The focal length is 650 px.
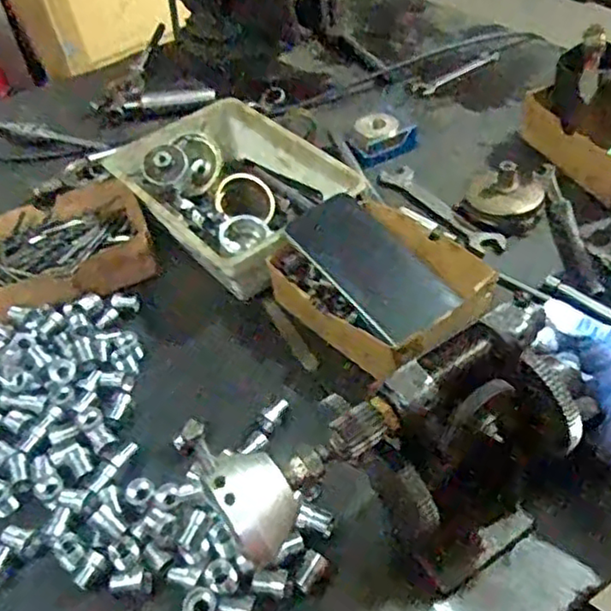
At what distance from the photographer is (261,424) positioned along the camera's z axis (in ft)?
1.67

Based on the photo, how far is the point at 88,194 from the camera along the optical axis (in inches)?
28.03

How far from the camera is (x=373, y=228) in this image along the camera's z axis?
1.927ft

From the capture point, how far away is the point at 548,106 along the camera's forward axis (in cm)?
74.4

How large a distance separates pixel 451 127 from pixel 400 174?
0.367ft

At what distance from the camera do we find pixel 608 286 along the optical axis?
590 millimetres

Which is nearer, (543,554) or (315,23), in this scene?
(543,554)

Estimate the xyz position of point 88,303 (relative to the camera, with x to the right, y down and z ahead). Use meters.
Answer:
(-0.202, -0.002, 0.607)

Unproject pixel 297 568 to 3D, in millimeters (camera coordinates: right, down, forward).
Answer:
(-5, 170, 422)

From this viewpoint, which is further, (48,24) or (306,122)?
(48,24)

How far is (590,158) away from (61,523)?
58.7 centimetres

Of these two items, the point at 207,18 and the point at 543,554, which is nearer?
the point at 543,554

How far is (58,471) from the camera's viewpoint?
0.49m

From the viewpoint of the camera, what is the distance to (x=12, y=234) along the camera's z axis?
677 mm

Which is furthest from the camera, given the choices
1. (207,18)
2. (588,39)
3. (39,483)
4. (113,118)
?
(207,18)

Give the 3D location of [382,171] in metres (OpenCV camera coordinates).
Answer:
(0.088, -0.153, 0.746)

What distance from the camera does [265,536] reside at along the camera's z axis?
0.27 metres

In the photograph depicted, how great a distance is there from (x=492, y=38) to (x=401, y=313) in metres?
0.58

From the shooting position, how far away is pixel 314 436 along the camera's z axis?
1.624 feet

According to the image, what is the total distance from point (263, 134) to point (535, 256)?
32.2cm

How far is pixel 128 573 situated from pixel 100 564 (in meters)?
0.02

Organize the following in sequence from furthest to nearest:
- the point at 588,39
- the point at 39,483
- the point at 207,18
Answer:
the point at 207,18, the point at 588,39, the point at 39,483

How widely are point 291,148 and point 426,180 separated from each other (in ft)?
0.52
